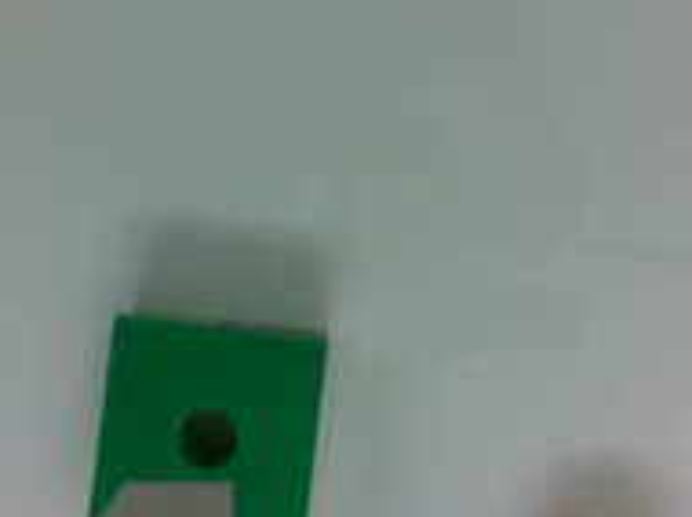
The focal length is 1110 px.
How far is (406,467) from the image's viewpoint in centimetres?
33.7

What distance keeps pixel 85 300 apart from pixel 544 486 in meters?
0.147

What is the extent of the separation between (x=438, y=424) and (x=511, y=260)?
0.053 meters

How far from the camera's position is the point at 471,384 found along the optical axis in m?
0.336

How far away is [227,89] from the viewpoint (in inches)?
13.13

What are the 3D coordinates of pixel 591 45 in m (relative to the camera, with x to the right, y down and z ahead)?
(0.073, -0.063, 0.333)

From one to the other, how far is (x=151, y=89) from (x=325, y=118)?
5.4 centimetres

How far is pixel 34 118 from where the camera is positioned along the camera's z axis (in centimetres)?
33.4

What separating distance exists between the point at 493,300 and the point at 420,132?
0.054 meters

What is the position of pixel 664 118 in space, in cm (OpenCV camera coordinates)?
(9.4, -4.1, 33.4)

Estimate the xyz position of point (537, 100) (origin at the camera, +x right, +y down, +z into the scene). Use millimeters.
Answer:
(57, -47, 334)

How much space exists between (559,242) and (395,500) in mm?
91

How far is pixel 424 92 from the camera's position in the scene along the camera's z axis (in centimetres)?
33.4

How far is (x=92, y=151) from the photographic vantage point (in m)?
0.334

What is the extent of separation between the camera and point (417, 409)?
1.104ft

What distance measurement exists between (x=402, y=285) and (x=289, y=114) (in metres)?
0.062

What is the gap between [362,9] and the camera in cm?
33.3

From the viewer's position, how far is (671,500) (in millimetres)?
337
